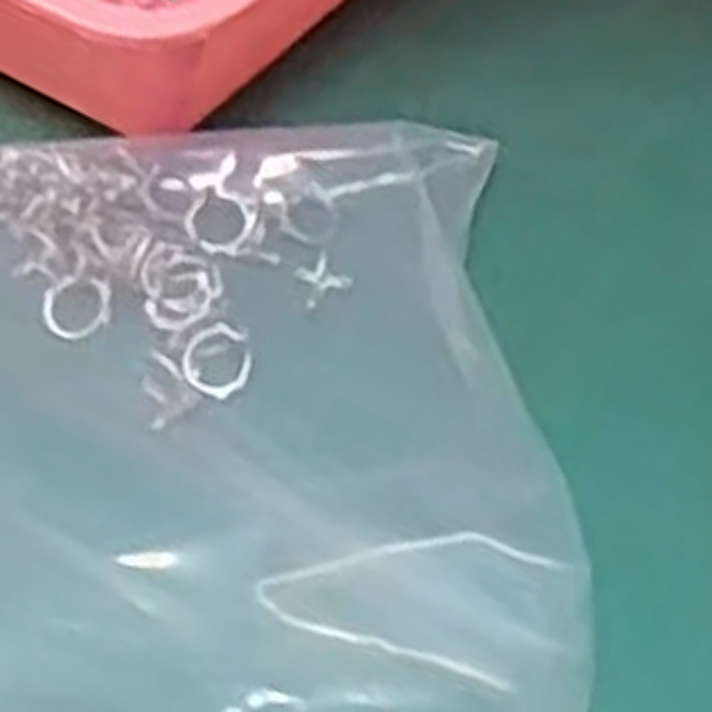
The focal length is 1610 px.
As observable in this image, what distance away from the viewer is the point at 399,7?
0.63 meters

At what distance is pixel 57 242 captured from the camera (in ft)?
1.72

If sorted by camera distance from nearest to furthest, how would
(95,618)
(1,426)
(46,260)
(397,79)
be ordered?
(95,618) → (1,426) → (46,260) → (397,79)

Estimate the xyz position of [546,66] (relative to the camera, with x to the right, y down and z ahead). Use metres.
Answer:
(0.074, -0.112, 0.621)

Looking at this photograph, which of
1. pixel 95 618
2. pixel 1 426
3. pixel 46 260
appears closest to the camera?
pixel 95 618

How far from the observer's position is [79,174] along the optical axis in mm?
535

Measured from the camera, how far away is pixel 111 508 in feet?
1.50

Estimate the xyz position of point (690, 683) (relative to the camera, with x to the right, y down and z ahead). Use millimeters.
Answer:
(88, 86, 442)

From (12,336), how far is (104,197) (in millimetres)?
64

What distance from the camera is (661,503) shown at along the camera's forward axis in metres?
0.48

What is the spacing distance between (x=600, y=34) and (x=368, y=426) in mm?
237

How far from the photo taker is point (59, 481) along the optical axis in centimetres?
46.1

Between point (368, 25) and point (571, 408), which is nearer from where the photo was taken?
point (571, 408)

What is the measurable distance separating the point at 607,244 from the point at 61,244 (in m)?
0.18

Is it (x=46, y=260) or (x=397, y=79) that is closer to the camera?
(x=46, y=260)

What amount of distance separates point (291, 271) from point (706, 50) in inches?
8.30

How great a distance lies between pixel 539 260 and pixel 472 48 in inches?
4.70

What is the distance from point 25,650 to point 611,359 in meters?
0.21

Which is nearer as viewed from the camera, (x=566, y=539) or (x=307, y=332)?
(x=566, y=539)

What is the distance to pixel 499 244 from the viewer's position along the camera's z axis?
547 millimetres

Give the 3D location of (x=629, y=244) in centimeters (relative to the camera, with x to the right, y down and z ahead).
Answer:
(9.4, -3.9, 55.7)

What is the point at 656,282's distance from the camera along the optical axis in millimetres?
543

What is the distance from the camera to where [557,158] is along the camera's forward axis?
23.18 inches
